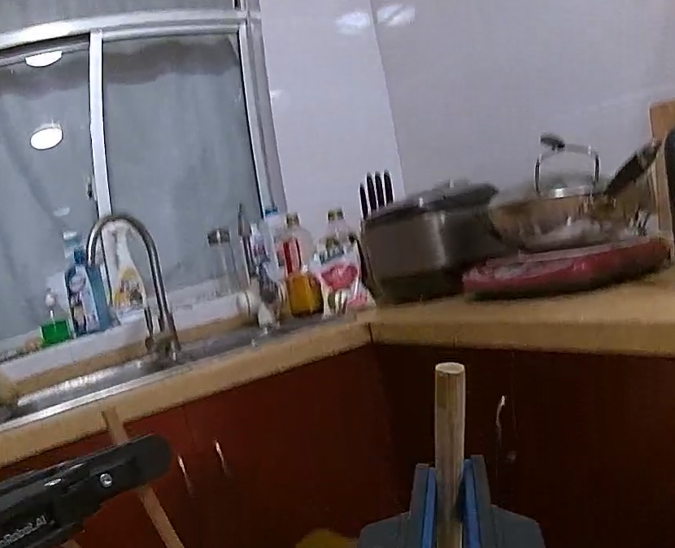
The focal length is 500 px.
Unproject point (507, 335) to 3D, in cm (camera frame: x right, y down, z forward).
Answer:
(22.4, 8.0, 63.3)

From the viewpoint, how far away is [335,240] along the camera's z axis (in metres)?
1.321

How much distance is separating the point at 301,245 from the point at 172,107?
2.467 ft

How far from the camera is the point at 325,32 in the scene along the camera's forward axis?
1648 millimetres

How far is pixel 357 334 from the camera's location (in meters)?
0.943

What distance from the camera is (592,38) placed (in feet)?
3.260

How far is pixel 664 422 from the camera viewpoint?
0.435m

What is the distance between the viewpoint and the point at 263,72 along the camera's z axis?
1.564m

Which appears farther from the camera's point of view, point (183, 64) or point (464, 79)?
point (183, 64)

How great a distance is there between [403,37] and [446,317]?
1.226m

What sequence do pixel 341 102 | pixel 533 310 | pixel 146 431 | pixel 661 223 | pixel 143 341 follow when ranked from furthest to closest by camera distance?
pixel 341 102 → pixel 143 341 → pixel 661 223 → pixel 146 431 → pixel 533 310

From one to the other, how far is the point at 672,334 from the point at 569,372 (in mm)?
159

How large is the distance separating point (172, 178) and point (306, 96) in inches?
19.93

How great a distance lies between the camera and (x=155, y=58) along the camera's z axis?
5.180 ft

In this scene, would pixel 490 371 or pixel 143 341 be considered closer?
pixel 490 371

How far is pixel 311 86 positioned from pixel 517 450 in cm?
135.2

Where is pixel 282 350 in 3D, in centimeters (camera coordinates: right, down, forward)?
(-9.8, 13.1, 87.3)

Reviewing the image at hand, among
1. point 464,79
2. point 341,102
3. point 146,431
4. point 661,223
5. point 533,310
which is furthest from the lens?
point 341,102

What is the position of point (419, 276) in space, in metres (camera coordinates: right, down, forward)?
(0.167, 0.005, 1.020)

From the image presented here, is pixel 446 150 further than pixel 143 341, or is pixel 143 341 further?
pixel 446 150

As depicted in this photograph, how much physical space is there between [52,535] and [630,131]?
1185 millimetres

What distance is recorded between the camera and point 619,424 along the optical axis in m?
0.491

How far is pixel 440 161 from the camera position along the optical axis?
60.91 inches
